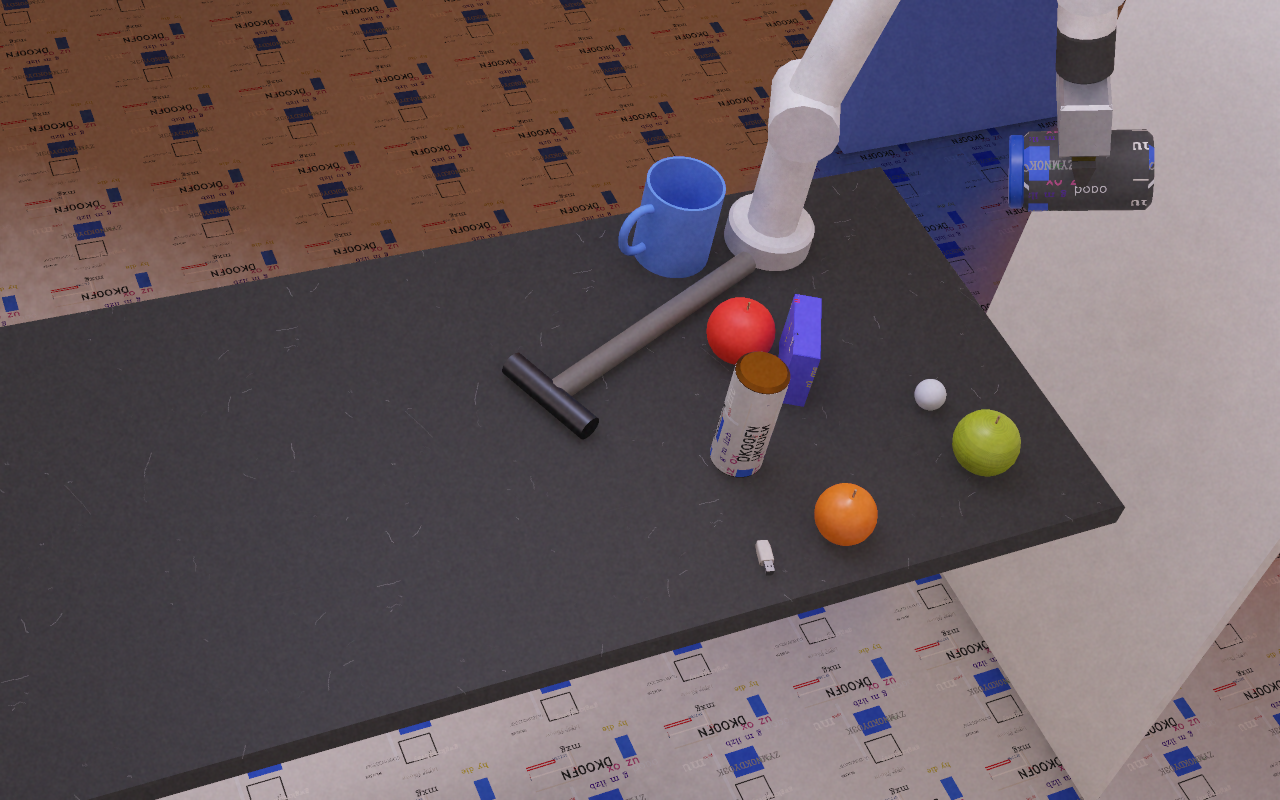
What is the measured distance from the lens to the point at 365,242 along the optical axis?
2.955 metres

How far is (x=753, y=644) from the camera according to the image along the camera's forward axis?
2543 mm

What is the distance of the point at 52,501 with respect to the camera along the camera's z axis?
1569mm

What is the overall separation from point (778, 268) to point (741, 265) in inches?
2.04

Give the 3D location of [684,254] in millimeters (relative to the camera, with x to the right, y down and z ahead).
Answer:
(47, -155, 1860)

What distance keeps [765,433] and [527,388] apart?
24.3 cm

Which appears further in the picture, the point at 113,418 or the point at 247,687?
the point at 113,418

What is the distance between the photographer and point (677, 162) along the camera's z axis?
186.8cm

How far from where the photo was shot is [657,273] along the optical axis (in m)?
1.884

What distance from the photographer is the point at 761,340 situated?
1775 millimetres

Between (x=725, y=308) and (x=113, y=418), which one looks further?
(x=725, y=308)

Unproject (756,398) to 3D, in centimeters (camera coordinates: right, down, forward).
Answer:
(10.8, -0.1, 162.3)

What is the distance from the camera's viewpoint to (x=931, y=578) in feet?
8.782

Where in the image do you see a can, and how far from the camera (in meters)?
(749, 413), 1.640 meters

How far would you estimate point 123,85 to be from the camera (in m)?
3.115

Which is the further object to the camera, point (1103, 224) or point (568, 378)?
point (1103, 224)

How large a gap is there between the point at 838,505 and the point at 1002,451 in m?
0.195

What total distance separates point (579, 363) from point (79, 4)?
1.918m

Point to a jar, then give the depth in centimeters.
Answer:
[1056, 179], 179.0 centimeters
